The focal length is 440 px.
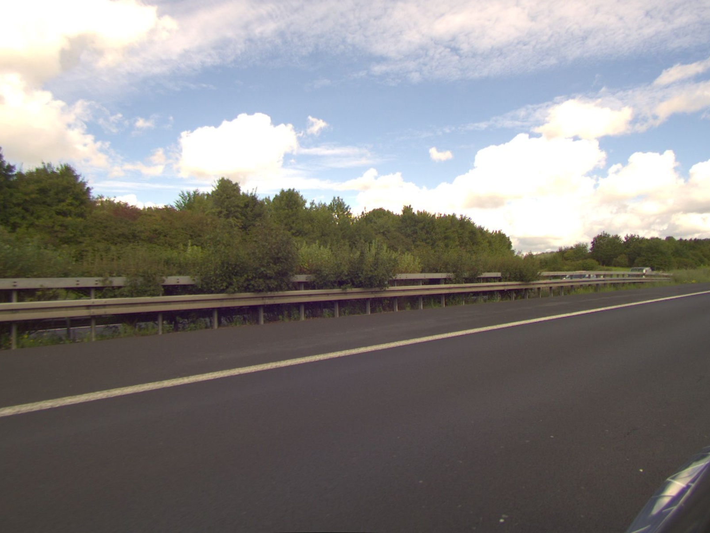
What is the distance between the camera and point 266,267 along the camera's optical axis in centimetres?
1042

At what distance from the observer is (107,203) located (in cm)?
3488

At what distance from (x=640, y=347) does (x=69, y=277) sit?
35.0 ft

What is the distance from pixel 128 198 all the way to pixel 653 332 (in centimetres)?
4220

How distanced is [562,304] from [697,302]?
236 inches

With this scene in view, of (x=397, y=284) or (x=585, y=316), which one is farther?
(x=397, y=284)

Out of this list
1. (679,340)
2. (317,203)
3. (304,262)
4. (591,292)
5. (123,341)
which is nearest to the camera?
(123,341)

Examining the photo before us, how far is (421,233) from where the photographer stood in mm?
68353

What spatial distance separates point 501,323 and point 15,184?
32.8 m

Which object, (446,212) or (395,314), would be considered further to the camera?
(446,212)

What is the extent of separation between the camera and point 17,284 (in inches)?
302

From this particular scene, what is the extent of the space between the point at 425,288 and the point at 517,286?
21.0 feet

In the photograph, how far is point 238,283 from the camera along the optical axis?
10.2 meters

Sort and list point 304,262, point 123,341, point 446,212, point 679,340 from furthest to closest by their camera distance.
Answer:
point 446,212 > point 304,262 > point 679,340 > point 123,341

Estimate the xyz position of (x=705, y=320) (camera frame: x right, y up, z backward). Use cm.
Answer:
(944, -139, -1255)

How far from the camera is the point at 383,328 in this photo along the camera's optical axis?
9.89 metres

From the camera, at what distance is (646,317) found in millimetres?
12531

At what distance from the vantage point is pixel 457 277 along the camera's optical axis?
17152 millimetres

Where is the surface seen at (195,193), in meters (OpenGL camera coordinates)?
(-19.06, 8.40, -51.44)

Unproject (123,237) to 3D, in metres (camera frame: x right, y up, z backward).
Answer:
(-17.20, 2.04, -31.59)

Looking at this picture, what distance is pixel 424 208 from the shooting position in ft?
224

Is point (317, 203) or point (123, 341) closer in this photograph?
point (123, 341)

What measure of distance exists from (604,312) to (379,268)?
7.07 metres
